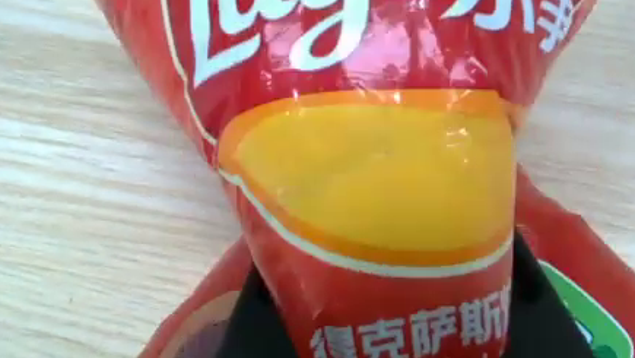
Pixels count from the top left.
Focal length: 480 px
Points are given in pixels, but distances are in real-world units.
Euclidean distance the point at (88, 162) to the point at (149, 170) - 2.3 cm
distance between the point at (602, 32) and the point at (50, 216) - 22.0 cm
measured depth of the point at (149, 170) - 17.5 cm
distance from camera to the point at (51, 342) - 17.0 cm
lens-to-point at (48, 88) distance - 18.4 cm
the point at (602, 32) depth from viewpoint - 18.0 cm
